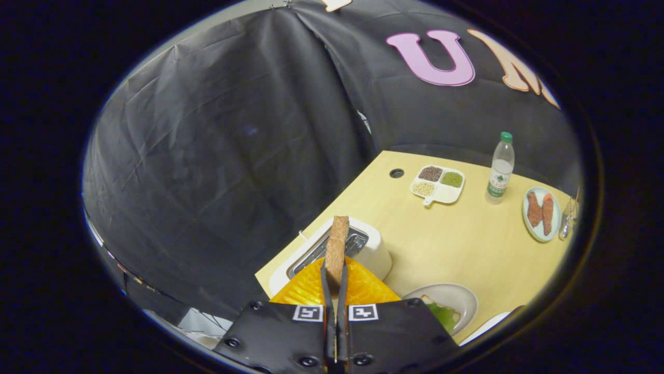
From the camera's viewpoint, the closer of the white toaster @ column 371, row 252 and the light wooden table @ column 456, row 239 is the white toaster.
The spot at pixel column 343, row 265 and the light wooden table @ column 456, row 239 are 35 cm apart.
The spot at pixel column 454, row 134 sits 52 cm from the camera.
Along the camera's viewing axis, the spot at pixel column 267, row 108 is 60 cm out.
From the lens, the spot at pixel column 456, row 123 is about 48 cm away.
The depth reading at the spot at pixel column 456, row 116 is 46 cm.
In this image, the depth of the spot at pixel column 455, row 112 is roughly 45 cm.
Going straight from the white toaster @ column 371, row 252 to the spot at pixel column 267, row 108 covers 72 cm.
